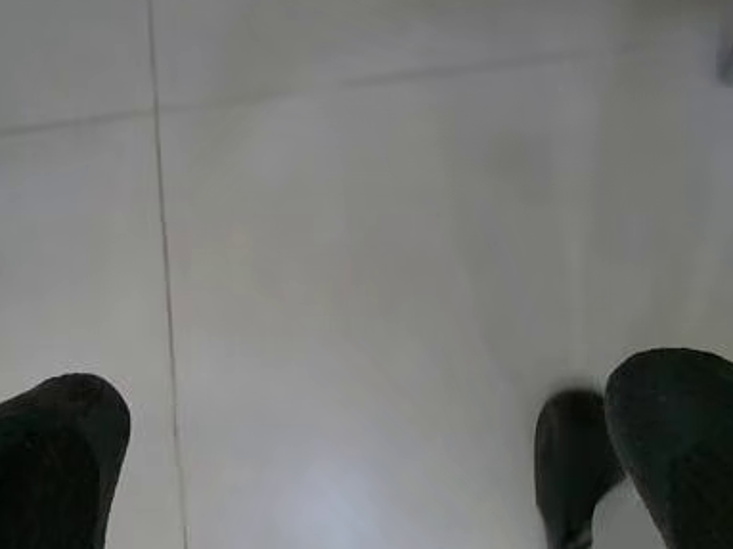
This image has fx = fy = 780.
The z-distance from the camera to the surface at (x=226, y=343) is 67.6 cm.
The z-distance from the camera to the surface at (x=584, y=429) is 61.0 cm.
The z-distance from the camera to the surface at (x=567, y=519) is 59.0 cm.
